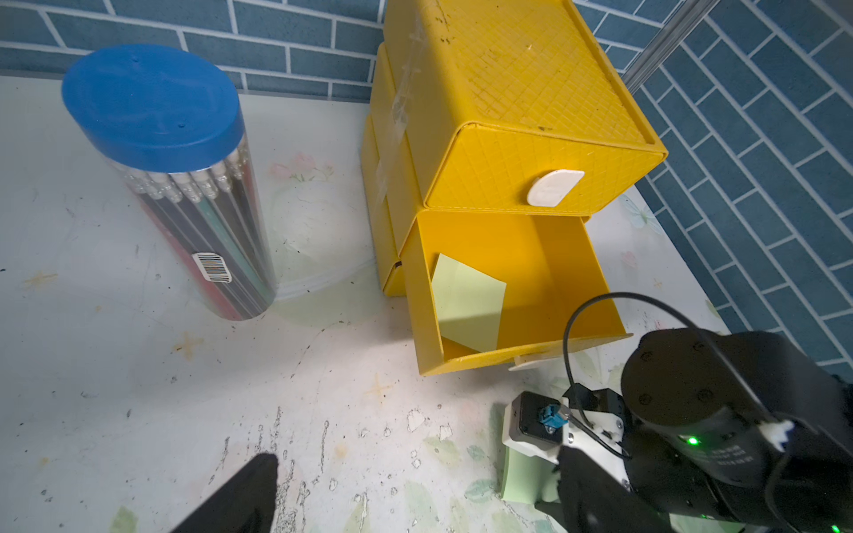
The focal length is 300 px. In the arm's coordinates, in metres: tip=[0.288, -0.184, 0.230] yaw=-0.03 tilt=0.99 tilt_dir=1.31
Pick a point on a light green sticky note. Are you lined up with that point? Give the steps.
Light green sticky note: at (466, 304)
Spot straight below the gripper: (340, 453)
Offset right in the image ~ 0.097 m
Offset up in the image ~ 0.121 m
Image right, in the arm's axes = (cos(yaw), sin(yaw)) = (cos(-0.03), sin(-0.03)) = (1.000, -0.030)
Image up, in the arm's axes = (-sin(yaw), cos(yaw)) = (0.030, 1.000)
Move = offset right * image right + offset up * image up = 0.097 * (1.000, -0.030) + 0.121 * (0.030, 1.000) = (0.101, 0.118) m
New position = tip + move = (0.288, -0.184) + (0.101, 0.118) = (0.389, -0.066) m
Distance to move = sqrt(0.101**2 + 0.118**2) = 0.155 m
Lined up (within 0.02 m)? 0.155 >= 0.02, so no
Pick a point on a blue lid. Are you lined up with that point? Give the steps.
Blue lid: at (169, 120)
Spot straight below the gripper: (340, 453)
Offset right in the image ~ -0.114 m
Offset up in the image ~ 0.129 m
Image right, in the arm's axes = (cos(yaw), sin(yaw)) = (cos(-0.03), sin(-0.03)) = (1.000, -0.030)
Image up, in the arm's axes = (-sin(yaw), cos(yaw)) = (0.030, 1.000)
Move = offset right * image right + offset up * image up = -0.114 * (1.000, -0.030) + 0.129 * (0.030, 1.000) = (-0.110, 0.132) m
New position = tip + move = (0.288, -0.184) + (-0.110, 0.132) = (0.178, -0.052) m
Distance to move = sqrt((-0.110)**2 + 0.132**2) = 0.172 m
Lined up (within 0.02 m)? 0.172 >= 0.02, so no
